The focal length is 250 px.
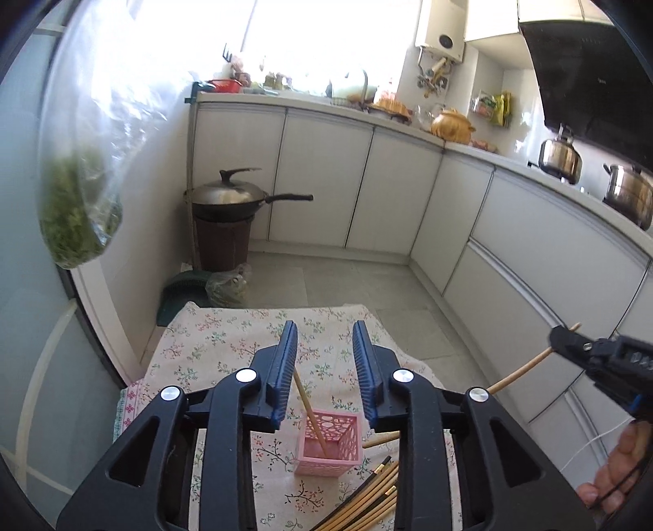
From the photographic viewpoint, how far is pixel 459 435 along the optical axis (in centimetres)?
6.1

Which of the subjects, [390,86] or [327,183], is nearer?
[327,183]

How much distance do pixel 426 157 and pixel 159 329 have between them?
55.53 inches

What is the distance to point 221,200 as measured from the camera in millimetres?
796

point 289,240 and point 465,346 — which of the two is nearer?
point 465,346

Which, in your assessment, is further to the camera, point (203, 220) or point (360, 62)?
point (360, 62)

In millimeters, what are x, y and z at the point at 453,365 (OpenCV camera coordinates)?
(510, 394, 862)

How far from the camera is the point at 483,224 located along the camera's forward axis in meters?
0.876

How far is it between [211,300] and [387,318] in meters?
0.718

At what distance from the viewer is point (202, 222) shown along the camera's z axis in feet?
2.834

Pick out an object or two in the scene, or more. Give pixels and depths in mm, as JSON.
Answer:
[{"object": "counter", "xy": [212, 347], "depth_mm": 437}, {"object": "small pink plastic lattice basket", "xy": [332, 449], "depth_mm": 315}]

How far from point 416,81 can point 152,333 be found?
2082 mm

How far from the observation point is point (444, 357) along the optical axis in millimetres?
896

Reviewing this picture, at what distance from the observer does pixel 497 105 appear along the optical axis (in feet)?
3.557

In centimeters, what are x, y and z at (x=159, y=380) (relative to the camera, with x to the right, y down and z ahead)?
(-29.8, 20.3, 34.3)

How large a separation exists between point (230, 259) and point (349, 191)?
2.083 feet

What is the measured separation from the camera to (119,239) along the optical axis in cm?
47.8

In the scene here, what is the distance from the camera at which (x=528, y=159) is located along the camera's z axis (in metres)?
1.037
